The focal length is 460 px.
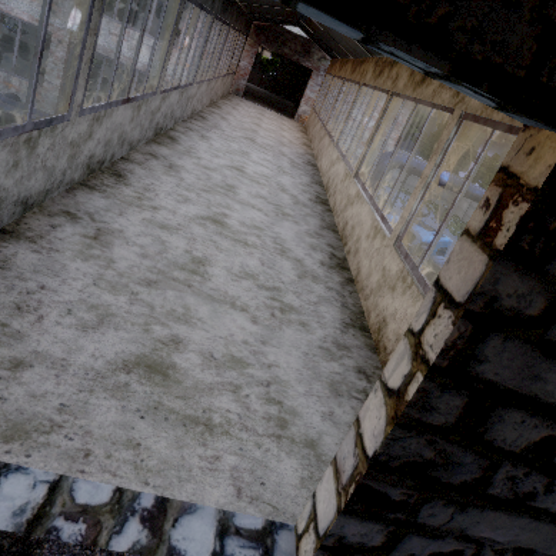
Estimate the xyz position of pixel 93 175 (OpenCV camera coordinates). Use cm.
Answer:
(-217, -124, 570)

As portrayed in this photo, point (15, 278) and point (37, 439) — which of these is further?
point (15, 278)

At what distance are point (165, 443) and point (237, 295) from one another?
1.94m

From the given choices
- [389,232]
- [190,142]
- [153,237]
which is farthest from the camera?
[190,142]

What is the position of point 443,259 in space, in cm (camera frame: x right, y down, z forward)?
(582, -66, 1541)

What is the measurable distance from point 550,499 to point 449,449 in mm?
604

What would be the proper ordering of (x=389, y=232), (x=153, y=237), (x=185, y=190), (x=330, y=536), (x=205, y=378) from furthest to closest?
1. (x=185, y=190)
2. (x=389, y=232)
3. (x=153, y=237)
4. (x=205, y=378)
5. (x=330, y=536)

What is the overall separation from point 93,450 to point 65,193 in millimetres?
3309

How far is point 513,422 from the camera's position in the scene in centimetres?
175

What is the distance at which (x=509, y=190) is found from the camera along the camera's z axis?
59.0 inches

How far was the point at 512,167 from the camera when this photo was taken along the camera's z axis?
153 centimetres

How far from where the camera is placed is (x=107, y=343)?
10.5ft

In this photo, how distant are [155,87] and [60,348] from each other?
17.8ft

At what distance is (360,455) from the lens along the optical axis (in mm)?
1955

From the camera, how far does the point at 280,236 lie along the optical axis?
6281 mm

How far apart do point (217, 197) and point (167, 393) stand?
4187 millimetres

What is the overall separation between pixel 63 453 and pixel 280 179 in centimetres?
751

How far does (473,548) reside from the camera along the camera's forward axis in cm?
208

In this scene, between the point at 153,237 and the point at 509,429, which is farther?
the point at 153,237

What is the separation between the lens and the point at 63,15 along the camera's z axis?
18195mm

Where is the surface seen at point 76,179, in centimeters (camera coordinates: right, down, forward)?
(-218, -109, 526)

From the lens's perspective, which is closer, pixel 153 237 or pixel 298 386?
pixel 298 386

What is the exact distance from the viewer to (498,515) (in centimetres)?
198
